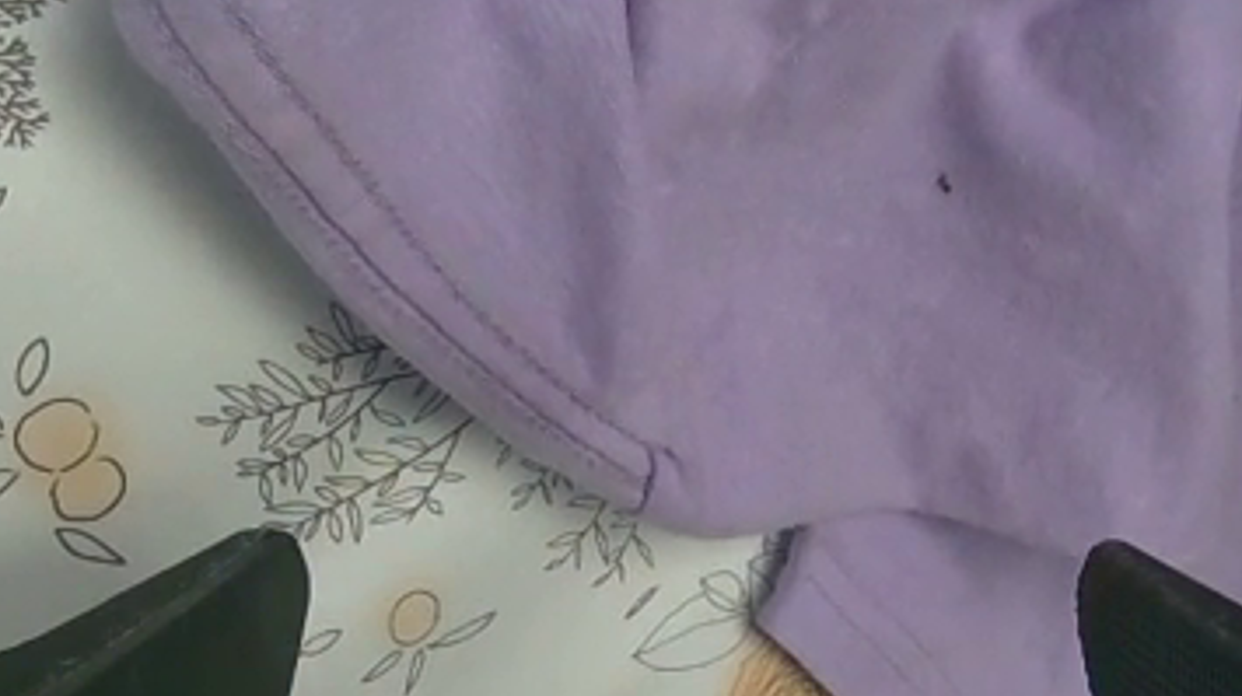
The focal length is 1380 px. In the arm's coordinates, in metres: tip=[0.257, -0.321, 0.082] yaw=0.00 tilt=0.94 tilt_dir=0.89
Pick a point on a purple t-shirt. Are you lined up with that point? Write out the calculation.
Purple t-shirt: at (841, 22)
Spot straight below the gripper: (402, 462)
Gap right in the picture: about 0.061 m
Gap up in the picture: about 0.062 m
Picture right, in the arm's axes = (cos(yaw), sin(yaw)) = (cos(0.00), sin(0.00)) = (1.000, 0.000)
Picture up, in the arm's axes = (-sin(yaw), cos(yaw)) = (0.000, 1.000)
Move = gap right * picture right + gap up * picture up = 0.061 * (1.000, 0.000) + 0.062 * (0.000, 1.000) = (0.061, 0.062) m
Goal = tip + move = (0.257, -0.321) + (0.061, 0.062) = (0.318, -0.259) m
Distance to move = sqrt(0.061^2 + 0.062^2) = 0.087 m
Lined up (within 0.02 m)? 0.087 >= 0.02, so no
